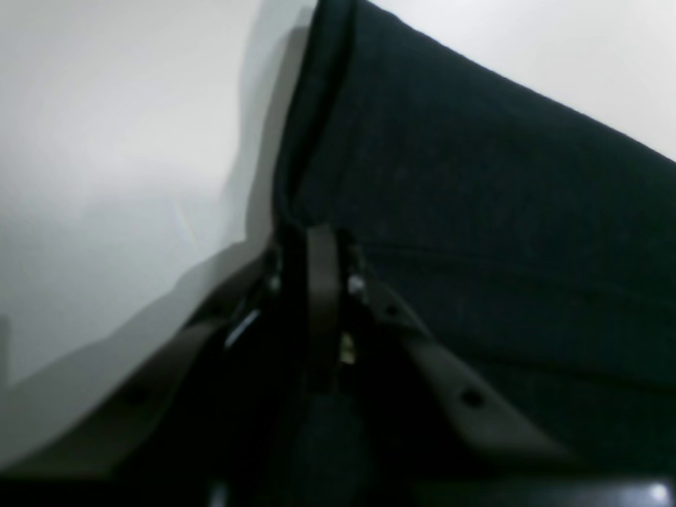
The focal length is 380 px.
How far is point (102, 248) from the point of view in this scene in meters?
0.113

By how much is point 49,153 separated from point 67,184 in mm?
11

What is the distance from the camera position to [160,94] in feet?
0.399

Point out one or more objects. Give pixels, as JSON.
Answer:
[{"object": "cloth", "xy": [517, 210]}]

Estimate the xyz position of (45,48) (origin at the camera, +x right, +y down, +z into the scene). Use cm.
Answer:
(-9.1, -6.4, 11.1)

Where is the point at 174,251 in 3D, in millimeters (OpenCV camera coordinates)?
(-53, -1, 120)

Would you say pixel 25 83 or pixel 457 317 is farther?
pixel 457 317

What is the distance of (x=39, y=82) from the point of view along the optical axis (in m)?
0.110

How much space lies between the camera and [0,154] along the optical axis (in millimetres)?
105

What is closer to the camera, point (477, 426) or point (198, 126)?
point (477, 426)

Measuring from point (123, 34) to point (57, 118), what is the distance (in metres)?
0.035

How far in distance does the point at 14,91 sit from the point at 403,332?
0.132 m

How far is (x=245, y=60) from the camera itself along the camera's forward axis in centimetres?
13.1

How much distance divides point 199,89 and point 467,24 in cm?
12.7

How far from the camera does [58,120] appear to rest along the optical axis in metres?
0.111

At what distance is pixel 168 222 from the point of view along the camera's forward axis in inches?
4.72

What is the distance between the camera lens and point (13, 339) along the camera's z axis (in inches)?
4.09
